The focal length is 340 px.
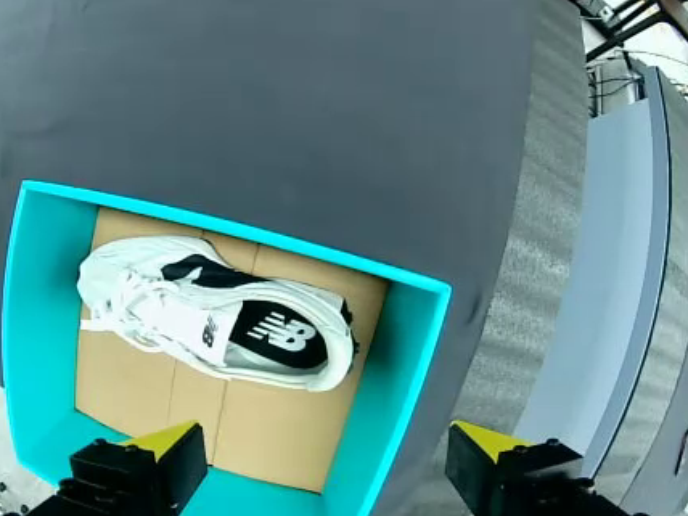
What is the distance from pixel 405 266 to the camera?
373mm

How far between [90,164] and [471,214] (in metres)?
0.47

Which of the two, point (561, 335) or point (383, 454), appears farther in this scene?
point (561, 335)

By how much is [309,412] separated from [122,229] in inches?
11.98

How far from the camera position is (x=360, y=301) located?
364 millimetres

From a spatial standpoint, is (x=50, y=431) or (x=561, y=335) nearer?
(x=50, y=431)

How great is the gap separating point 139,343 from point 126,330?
0.02 metres

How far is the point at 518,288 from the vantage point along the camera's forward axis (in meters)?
0.40

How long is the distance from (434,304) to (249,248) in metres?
0.20

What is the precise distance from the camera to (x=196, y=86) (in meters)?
0.34

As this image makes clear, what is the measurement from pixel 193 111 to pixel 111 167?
0.12 meters

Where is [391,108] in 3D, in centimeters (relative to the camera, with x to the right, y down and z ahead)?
(5.7, -17.7, 37.2)

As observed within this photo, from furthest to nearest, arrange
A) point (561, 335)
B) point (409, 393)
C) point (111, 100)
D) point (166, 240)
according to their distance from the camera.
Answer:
point (561, 335) > point (111, 100) > point (166, 240) > point (409, 393)

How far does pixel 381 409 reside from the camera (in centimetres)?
27.5

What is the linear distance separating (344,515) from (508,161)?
448mm

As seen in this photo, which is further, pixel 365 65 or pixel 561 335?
pixel 561 335

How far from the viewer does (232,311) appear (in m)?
0.25

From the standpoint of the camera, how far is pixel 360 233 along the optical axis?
367mm

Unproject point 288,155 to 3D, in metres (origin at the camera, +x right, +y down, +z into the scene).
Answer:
(-0.059, -0.114, 0.358)

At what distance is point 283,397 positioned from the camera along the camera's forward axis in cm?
35.3

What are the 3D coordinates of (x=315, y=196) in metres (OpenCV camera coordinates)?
(-0.030, -0.066, 0.361)

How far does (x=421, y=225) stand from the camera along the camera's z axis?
0.38 m

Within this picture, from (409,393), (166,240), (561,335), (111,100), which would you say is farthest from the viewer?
(561,335)
